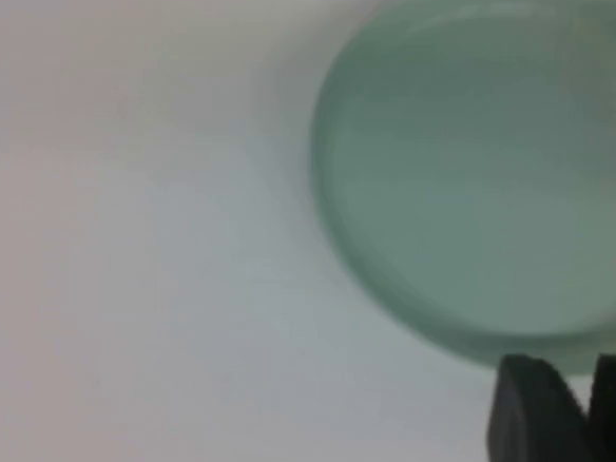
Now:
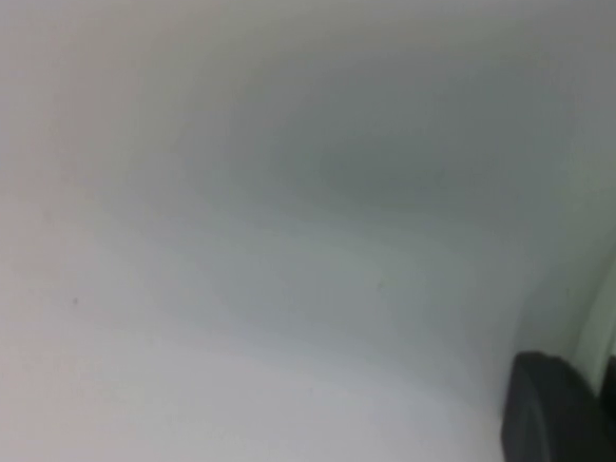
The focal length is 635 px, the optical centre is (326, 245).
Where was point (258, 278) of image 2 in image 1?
[207, 117]
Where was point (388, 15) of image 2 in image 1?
[254, 18]
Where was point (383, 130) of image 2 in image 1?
[255, 58]
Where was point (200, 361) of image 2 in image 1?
[185, 150]
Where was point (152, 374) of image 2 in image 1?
[165, 156]
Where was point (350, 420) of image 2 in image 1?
[248, 173]
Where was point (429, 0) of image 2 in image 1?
[269, 12]
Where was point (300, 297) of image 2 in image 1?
[225, 124]
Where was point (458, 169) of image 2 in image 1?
[286, 70]
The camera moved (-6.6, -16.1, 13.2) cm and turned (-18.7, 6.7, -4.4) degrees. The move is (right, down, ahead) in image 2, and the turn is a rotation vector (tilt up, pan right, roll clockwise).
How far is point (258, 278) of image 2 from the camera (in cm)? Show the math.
In image 1: (207, 117)
Lens distortion: small
Without the rotation = (207, 117) rotated by (18.7, -6.7, 4.4) degrees = (126, -146)
Disparity in y = -146 - 278 = -424 px
Pixels from centre = -146 - 245 = -391 px
Depth = (focal length × move down - pixels from centre × move ahead) / disparity = (635 × (-16.1) - (-391) × 13.2) / (-424) = (-10223.5 - (-5161.2)) / (-424) = -5062.3 / (-424) = 11.9 cm
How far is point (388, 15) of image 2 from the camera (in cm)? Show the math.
In image 1: (254, 18)
Lens distortion: small
Without the rotation = (254, 18) rotated by (18.7, -6.7, 4.4) degrees = (185, -276)
Disparity in y = -276 - 15 = -291 px
Pixels from centre = -276 - 245 = -521 px
Depth = (focal length × move down - pixels from centre × move ahead) / disparity = (635 × (-16.1) - (-521) × 13.2) / (-291) = (-10223.5 - (-6877.2)) / (-291) = -3346.3 / (-291) = 11.5 cm
